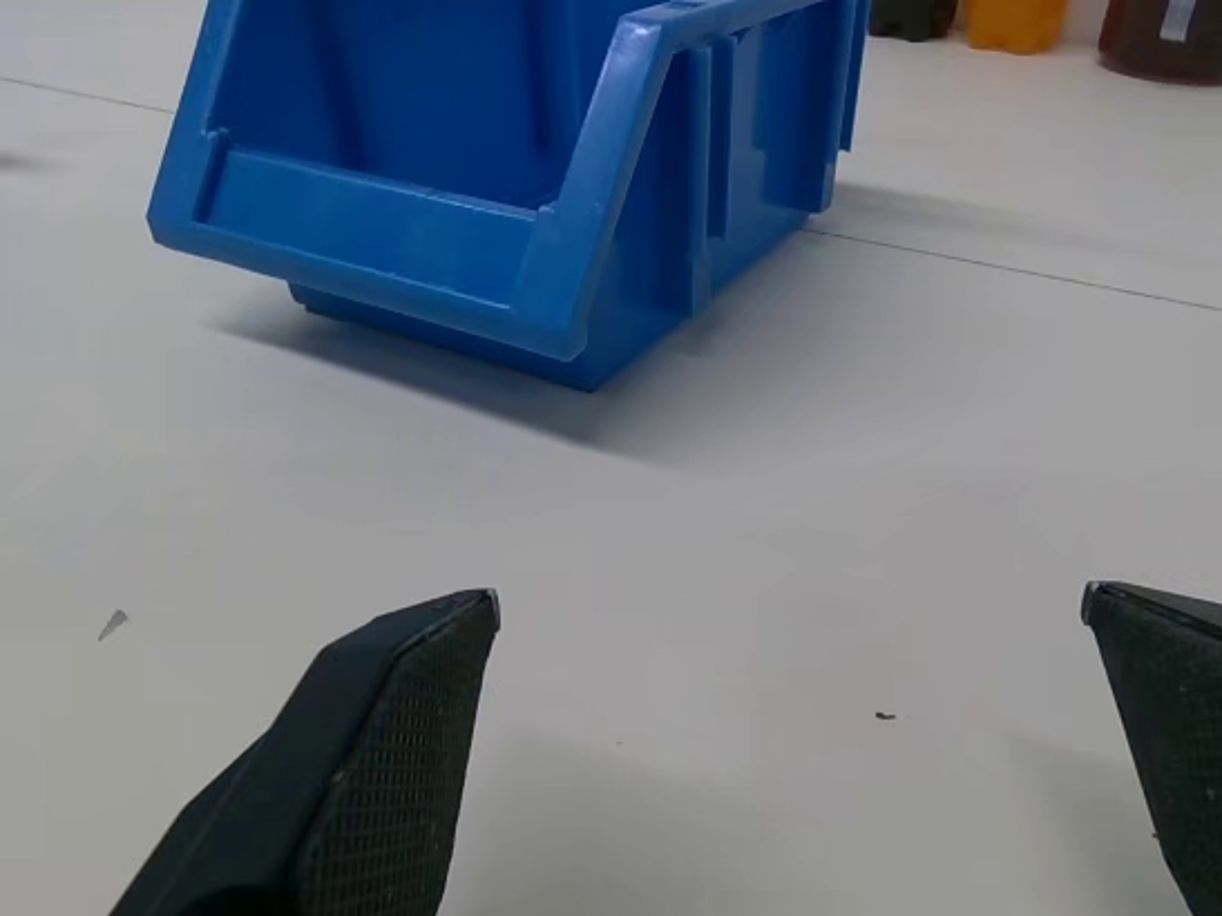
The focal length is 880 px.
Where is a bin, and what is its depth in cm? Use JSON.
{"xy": [459, 224], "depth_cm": 18.8}
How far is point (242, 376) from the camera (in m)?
0.220
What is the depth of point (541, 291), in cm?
17.9
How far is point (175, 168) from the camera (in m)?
0.206
